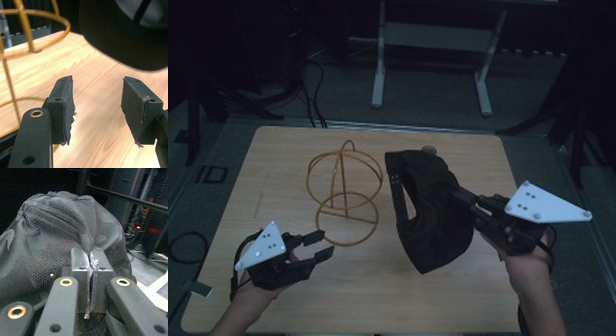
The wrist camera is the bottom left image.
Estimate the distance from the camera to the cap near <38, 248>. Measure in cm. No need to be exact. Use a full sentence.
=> From where the picture was taken, the cap near <38, 248> is about 12 centimetres away.
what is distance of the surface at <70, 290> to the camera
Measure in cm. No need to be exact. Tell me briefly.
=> The surface at <70, 290> sits 7 centimetres from the camera.
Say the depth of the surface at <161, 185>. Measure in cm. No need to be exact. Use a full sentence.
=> Along the camera's viewing axis, the surface at <161, 185> is 189 centimetres out.
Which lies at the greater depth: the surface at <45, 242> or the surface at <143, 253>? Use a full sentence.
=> Between the surface at <143, 253> and the surface at <45, 242>, the one that lies farther from the camera is the surface at <143, 253>.
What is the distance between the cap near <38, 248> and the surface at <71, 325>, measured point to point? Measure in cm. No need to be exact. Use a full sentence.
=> The Euclidean distance from the cap near <38, 248> to the surface at <71, 325> measures 8 centimetres.
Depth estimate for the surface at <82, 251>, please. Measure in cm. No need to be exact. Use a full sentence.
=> The surface at <82, 251> lies at roughly 12 centimetres from the camera.
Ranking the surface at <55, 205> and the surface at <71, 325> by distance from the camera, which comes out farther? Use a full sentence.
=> Checking the surface at <55, 205> against the surface at <71, 325>, the farther from the camera turns out to be the surface at <55, 205>.
